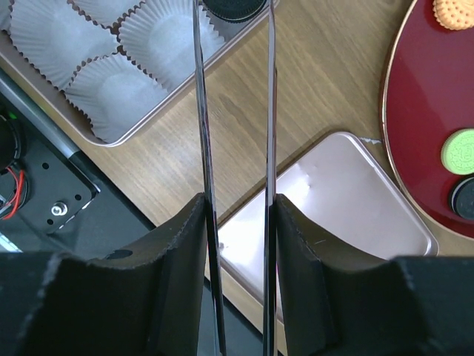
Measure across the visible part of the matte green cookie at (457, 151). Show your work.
True size ≈ 4.0 cm
Edges: (457, 131), (457, 173)
Size in pixels = 173 - 131 = 42 px
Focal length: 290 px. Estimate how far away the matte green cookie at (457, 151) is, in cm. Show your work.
Depth = focal length * true size / size in pixels = 290 * 4.0 / 42 = 27.6 cm
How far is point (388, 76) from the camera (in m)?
0.239
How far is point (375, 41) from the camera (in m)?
0.253
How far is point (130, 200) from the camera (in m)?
0.286
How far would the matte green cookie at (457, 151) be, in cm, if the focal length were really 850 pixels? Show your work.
Depth = focal length * true size / size in pixels = 850 * 4.0 / 42 = 81.0 cm
